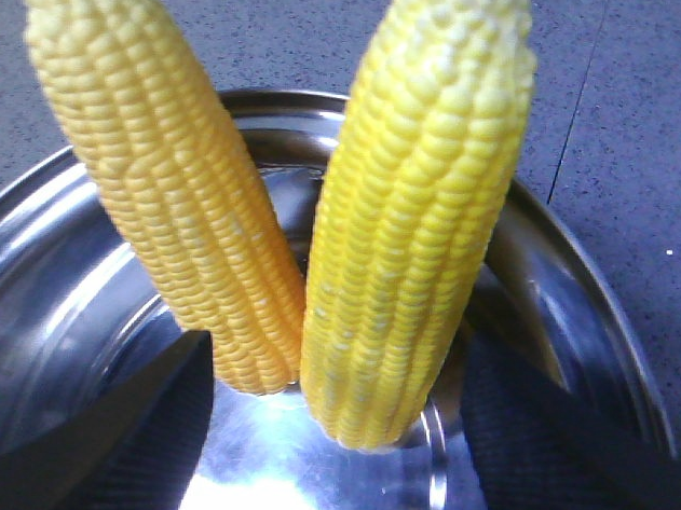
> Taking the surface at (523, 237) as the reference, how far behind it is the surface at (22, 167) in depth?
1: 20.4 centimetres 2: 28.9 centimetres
1
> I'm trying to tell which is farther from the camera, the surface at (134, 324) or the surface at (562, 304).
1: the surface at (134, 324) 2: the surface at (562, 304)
1
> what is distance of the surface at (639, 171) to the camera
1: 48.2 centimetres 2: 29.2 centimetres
2
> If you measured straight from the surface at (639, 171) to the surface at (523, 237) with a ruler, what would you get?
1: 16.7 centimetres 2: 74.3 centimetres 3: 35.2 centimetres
1
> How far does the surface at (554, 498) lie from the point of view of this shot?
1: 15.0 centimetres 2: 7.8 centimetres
2
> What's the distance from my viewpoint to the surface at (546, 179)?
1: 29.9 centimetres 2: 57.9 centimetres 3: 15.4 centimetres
1
